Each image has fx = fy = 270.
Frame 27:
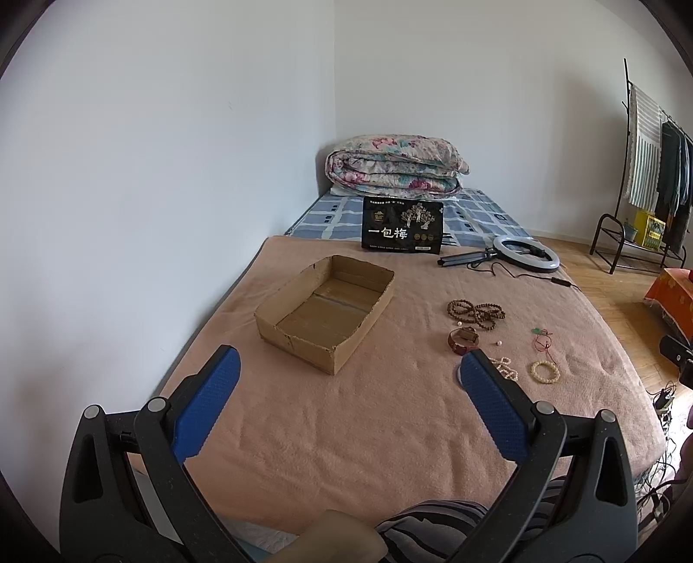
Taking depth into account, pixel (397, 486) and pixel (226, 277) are 56.8 cm apart.
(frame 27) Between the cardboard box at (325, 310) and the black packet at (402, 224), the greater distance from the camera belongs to the black packet.
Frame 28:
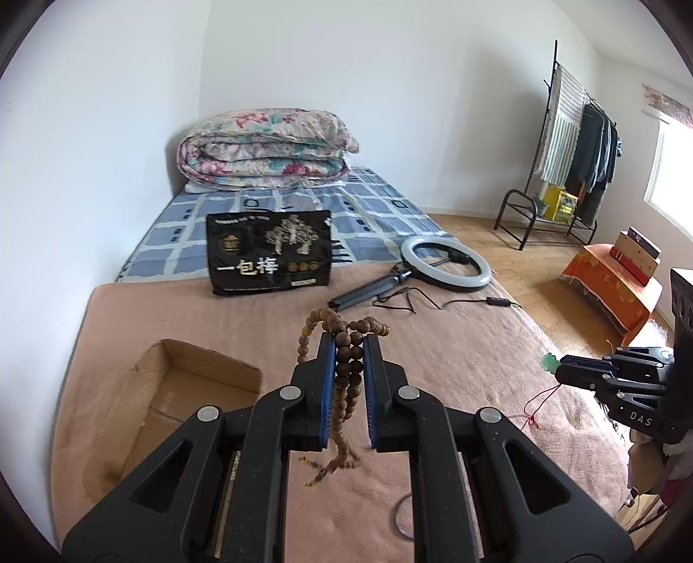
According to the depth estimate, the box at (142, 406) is 24.3 cm from the camera.
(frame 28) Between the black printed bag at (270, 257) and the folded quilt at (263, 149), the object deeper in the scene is the folded quilt.
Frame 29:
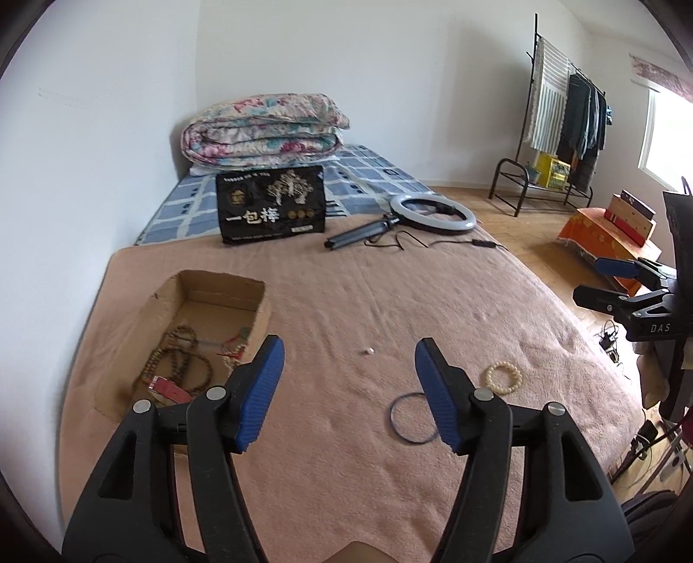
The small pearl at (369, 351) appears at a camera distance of 35.5 cm.
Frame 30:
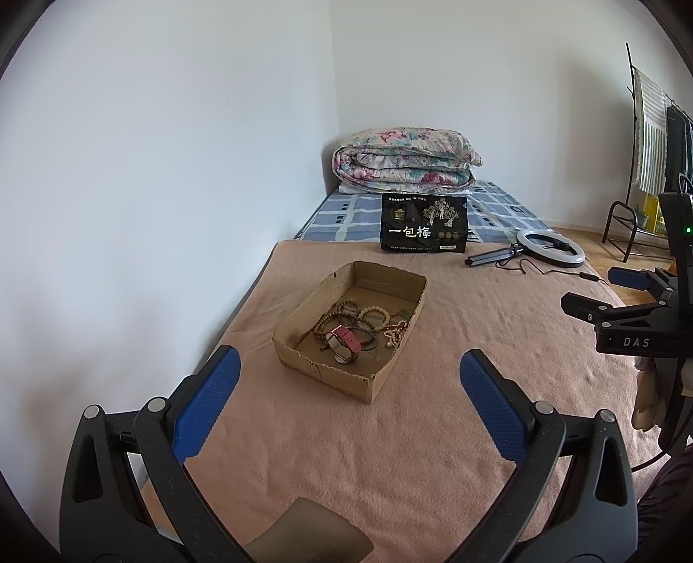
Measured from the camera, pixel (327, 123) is 127.1 cm away.
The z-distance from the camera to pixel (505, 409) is 7.0 cm.
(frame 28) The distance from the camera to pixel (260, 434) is 5.9 cm.
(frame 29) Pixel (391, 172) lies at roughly 110.8 cm from the camera.
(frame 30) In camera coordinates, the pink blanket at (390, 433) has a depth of 29.6 cm.
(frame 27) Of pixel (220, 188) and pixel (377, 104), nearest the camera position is pixel (220, 188).
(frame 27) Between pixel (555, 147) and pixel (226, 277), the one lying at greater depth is pixel (555, 147).
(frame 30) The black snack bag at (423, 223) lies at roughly 67.0 cm from the camera.
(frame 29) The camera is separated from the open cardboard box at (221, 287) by 37.9 cm.
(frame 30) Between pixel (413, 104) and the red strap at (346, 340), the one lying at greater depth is pixel (413, 104).
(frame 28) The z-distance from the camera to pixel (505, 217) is 204.0 cm.
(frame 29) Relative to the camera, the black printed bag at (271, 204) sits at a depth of 53.6 cm.
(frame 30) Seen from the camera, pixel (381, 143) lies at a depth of 113.5 cm.
